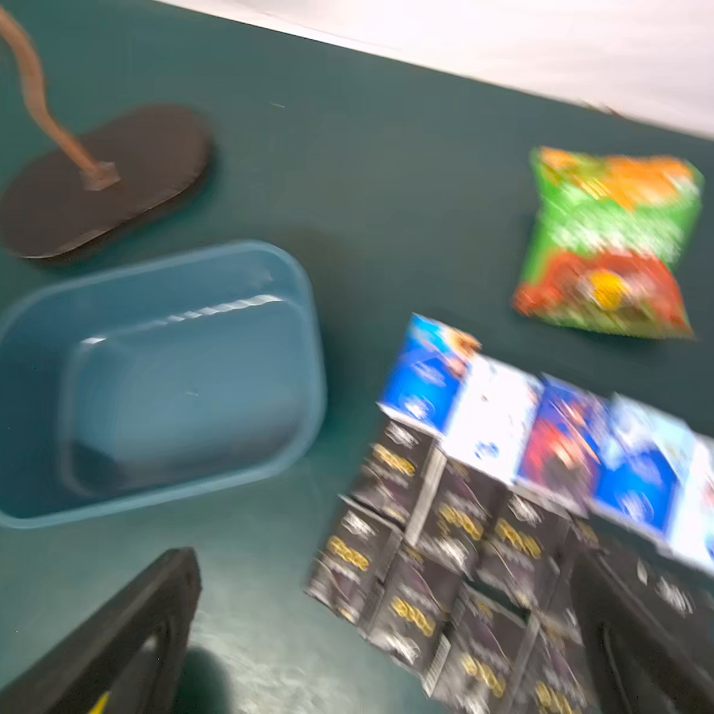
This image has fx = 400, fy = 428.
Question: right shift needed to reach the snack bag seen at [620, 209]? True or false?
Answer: True

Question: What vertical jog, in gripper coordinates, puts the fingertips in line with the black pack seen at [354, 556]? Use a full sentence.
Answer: For the arm to point straight at the black pack seen at [354, 556], its up/down shift in the tool frame is 15.8cm down.

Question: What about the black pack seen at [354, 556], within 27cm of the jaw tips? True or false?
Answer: True

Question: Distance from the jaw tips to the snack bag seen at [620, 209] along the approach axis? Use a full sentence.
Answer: Measured along the approach axis, the fingertips are short of the snack bag seen at [620, 209] by 27.0cm.

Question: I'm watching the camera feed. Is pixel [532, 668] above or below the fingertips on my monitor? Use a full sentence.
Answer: In the shot, pixel [532, 668] is below the fingertips.

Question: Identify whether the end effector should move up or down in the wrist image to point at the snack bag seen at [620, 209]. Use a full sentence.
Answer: To aim directly at the snack bag seen at [620, 209], the end effector must shift, in its own camera frame, up.

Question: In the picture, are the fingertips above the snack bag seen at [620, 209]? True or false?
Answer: False.

